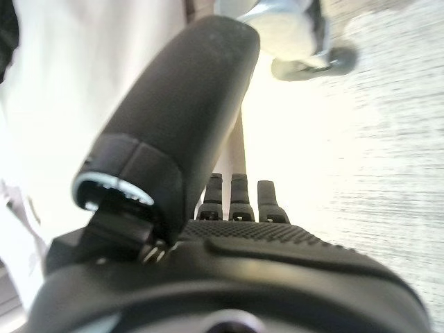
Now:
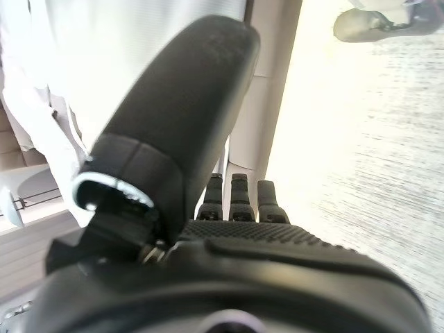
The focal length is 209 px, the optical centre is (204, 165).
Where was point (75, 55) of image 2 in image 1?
[30, 136]
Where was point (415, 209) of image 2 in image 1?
[404, 216]
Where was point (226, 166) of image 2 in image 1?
hidden
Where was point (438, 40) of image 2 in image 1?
[358, 65]
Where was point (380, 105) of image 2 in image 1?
[332, 129]
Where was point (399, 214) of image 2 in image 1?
[391, 226]
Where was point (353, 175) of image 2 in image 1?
[333, 199]
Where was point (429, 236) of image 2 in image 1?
[428, 242]
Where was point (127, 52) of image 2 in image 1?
[84, 121]
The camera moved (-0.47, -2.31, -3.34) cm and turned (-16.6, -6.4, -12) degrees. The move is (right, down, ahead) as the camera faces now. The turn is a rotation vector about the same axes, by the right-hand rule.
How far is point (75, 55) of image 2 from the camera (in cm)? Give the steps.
In image 1: (30, 136)
Lens distortion: small
With the camera's turn undone = (30, 136) rotated by (16.6, 6.4, 12) degrees = (66, 40)
Parallax in y = 40 - 55 = -15 px
Pixels from centre = 40 - 165 = -125 px
Depth = (focal length * move down - pixels from centre * move ahead) / parallax = (209 * (-2.31) - (-125) * (-3.34)) / (-15) = (-482.79 - 417.5) / (-15) = -900.29 / (-15) = 60.0 cm
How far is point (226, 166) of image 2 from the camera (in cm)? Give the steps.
In image 1: hidden, so can't triangulate
Estimated depth: about 63.6 cm
